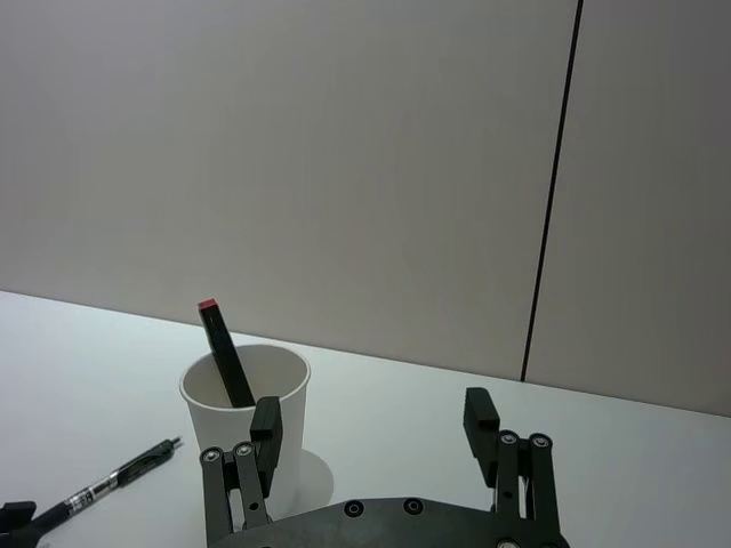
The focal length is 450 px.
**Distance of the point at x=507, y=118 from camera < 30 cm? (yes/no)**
No

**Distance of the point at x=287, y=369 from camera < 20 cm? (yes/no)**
No

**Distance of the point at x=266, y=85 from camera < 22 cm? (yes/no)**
No

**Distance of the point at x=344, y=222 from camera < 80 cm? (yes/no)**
Yes

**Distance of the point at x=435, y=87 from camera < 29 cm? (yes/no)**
No

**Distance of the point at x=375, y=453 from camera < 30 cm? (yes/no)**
No

